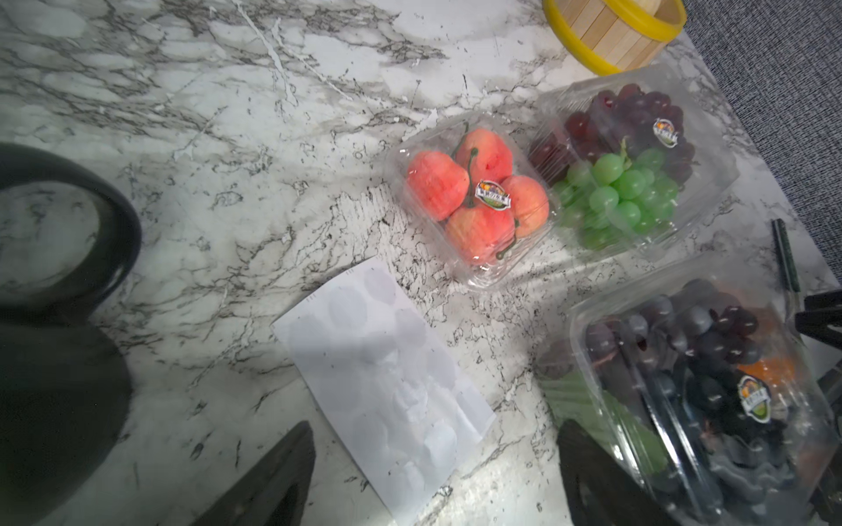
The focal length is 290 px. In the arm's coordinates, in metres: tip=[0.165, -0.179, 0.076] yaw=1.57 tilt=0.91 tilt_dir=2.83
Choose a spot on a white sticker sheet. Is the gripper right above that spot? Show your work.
White sticker sheet: at (382, 378)
Going straight down, the gripper lands at: (382, 418)
Gap right in the image: about -0.002 m
Gap up in the image: about 0.019 m
Image right, in the arm's axes = (cos(yaw), sin(yaw)) = (cos(1.57), sin(1.57)) = (0.001, 1.000)
Image up, in the arm's axes = (-sin(yaw), cos(yaw)) = (-1.000, 0.001)
Move = gap right * image right + gap up * image up = -0.002 * (0.001, 1.000) + 0.019 * (-1.000, 0.001) = (-0.019, -0.002) m
Goal = tip + move = (0.165, -0.179) + (-0.019, -0.002) = (0.146, -0.181) m
Length of the move = sqrt((-0.019)^2 + (-0.002)^2) = 0.019 m
Lined up (within 0.02 m)? 0.019 < 0.02, so yes
